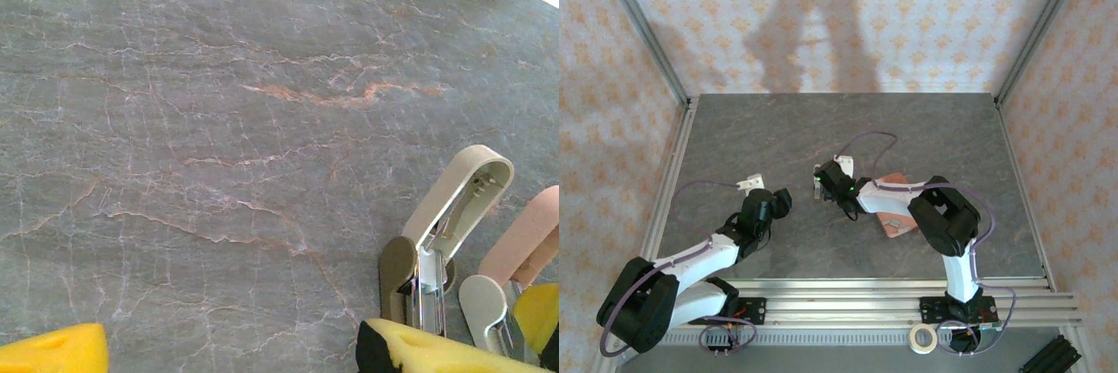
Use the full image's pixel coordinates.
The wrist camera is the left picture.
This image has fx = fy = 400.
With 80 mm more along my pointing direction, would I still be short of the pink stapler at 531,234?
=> Yes.
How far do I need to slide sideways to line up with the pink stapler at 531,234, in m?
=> Right 0.145 m.
